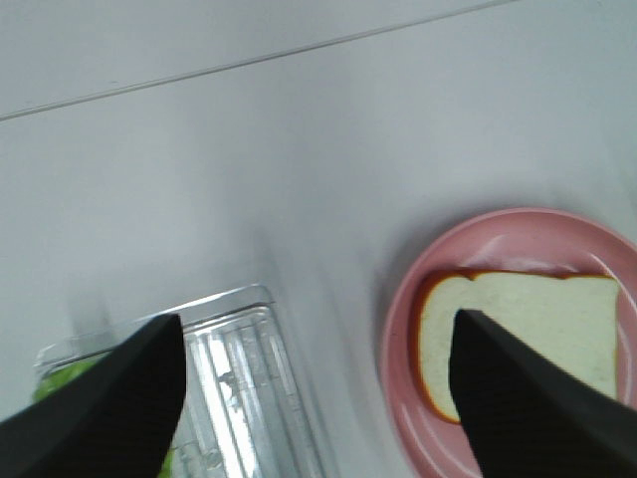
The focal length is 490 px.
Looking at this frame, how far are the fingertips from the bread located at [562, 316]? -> Approximately 23.7 cm.
